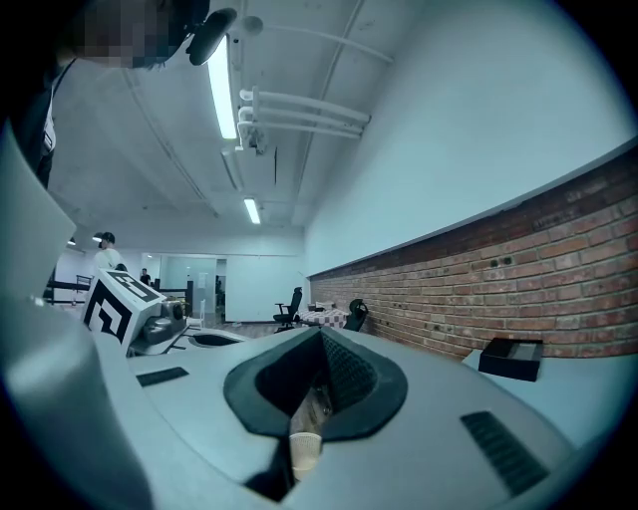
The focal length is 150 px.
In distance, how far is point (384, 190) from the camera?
1.12 metres

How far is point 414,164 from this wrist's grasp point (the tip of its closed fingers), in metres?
1.12

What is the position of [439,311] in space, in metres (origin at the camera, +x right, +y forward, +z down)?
(0.738, 0.773, 0.364)

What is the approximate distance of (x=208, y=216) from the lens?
4124mm

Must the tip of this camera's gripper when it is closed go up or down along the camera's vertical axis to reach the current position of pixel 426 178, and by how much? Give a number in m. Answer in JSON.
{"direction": "up", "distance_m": 0.500}

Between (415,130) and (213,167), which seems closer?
(415,130)

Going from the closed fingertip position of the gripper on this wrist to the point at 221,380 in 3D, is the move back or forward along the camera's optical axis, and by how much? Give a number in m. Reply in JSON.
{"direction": "back", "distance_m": 0.065}

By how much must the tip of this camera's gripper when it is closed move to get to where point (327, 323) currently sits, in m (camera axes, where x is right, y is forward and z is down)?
(0.078, 1.757, 0.861)

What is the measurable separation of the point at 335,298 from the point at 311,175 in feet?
7.37

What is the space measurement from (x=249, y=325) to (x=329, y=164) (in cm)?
447.1

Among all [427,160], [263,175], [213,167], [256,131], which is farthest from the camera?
[213,167]

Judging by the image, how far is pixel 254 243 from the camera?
4446 mm

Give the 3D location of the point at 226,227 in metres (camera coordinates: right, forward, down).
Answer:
(-3.015, 4.262, -0.826)

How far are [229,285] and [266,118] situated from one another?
427.6cm

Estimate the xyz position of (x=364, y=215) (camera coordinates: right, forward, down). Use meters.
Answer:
(0.419, 1.433, -0.377)

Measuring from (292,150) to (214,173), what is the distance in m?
1.75

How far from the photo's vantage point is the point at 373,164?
124.1cm

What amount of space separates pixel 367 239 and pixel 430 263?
624 millimetres

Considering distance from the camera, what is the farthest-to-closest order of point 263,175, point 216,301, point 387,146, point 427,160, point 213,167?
point 216,301, point 213,167, point 263,175, point 387,146, point 427,160

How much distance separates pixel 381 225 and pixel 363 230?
283 millimetres

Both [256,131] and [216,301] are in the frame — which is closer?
[256,131]

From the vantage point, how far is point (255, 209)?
3.18 m

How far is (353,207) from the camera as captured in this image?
1653 millimetres

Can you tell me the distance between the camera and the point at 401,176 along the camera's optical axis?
93.1cm

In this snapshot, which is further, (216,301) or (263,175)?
(216,301)

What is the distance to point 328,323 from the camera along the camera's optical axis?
1.87m

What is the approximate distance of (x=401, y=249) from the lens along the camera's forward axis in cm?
113.9
